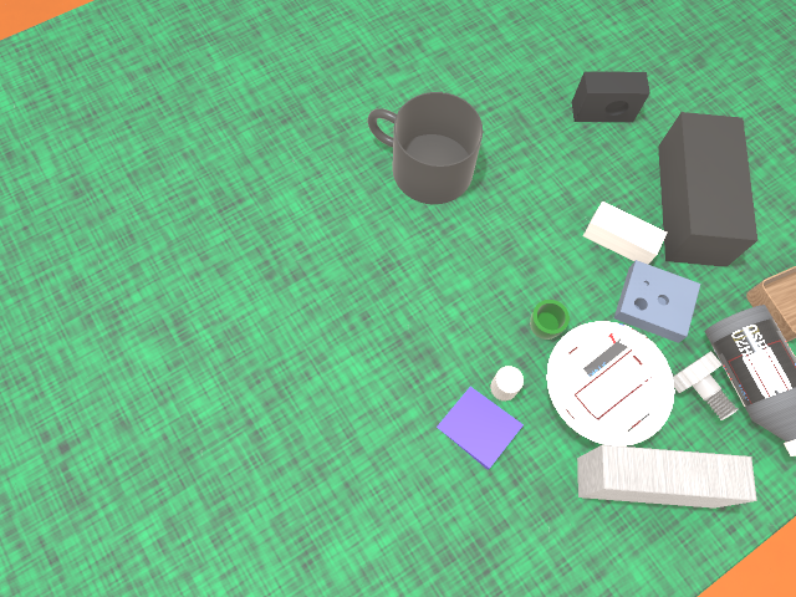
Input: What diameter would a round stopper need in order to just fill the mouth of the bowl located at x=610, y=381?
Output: about 117 millimeters
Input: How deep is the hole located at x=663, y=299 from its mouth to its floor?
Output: about 7 millimeters
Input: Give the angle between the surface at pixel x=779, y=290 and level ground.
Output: about 0°
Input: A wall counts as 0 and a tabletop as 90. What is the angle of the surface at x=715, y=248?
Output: about 0°
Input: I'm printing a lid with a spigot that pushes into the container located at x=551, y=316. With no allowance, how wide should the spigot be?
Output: about 28 millimeters
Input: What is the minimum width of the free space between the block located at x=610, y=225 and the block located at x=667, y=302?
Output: about 8 millimeters
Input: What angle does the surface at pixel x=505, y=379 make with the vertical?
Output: about 90°
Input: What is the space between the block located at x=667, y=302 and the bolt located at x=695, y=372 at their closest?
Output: about 24 millimeters
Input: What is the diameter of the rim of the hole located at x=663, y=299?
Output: about 12 millimeters
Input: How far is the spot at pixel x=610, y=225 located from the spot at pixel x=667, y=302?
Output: about 97 millimeters
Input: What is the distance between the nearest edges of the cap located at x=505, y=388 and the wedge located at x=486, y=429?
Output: about 7 millimeters
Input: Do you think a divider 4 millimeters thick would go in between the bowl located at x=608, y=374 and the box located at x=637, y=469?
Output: yes
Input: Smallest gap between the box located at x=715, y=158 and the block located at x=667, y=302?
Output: about 23 millimeters
